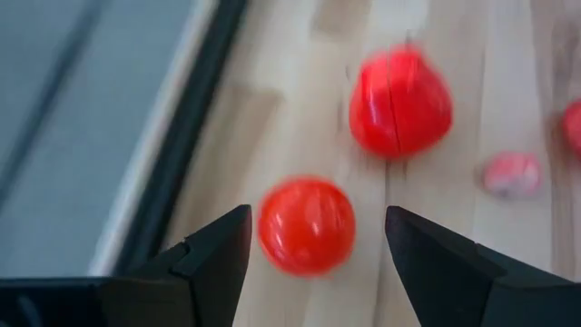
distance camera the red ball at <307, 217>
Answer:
0.147 meters.
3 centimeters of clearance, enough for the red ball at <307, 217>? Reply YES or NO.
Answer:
NO
